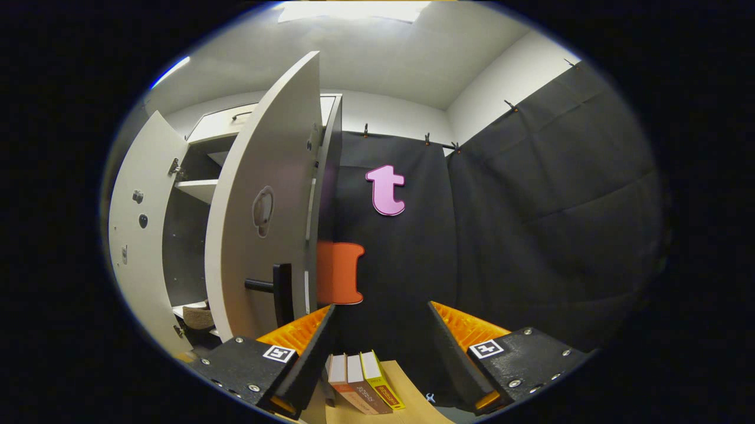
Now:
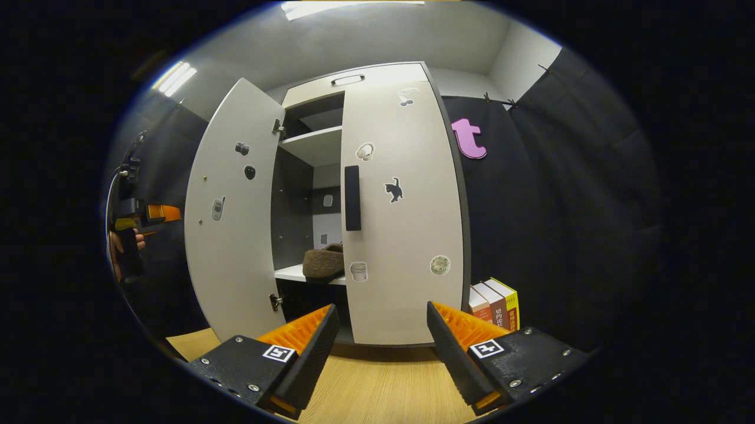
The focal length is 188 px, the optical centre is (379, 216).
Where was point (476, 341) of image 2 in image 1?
on the gripper
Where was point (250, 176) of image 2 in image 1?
[143, 225]
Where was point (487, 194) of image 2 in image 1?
[394, 258]
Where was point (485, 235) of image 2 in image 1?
[385, 302]
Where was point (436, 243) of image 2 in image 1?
hidden
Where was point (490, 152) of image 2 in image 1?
[408, 208]
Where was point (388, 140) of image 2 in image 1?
hidden
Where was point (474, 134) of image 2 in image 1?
[395, 185]
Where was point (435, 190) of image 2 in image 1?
hidden
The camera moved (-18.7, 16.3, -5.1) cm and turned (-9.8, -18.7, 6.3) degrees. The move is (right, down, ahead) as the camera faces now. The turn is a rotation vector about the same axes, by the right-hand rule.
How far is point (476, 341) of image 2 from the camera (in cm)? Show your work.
Same point in image 1: it moves with the camera, so can't triangulate
Depth by eye ≈ 7.5 cm
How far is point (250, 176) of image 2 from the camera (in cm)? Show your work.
Same point in image 1: (143, 225)
Lens distortion: too large to triangulate
Depth by eye ≈ 41.6 cm
